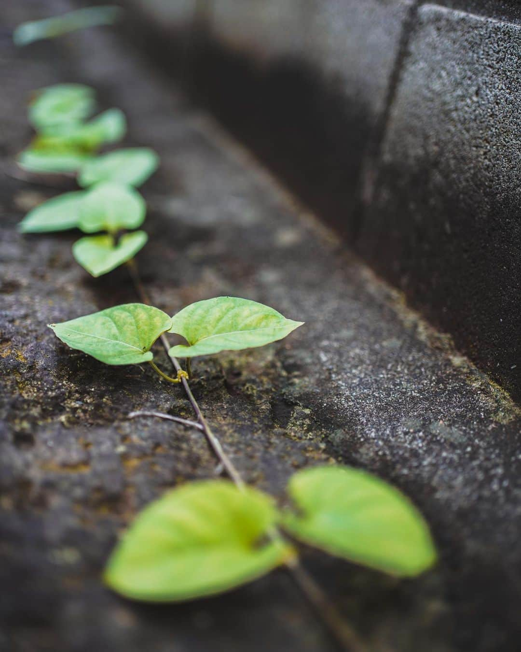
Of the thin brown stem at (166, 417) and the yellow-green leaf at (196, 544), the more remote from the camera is the thin brown stem.
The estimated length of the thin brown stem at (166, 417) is twenty-three millimetres.
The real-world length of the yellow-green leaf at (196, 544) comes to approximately forty-two millimetres.
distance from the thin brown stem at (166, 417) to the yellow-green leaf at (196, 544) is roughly sixty millimetres
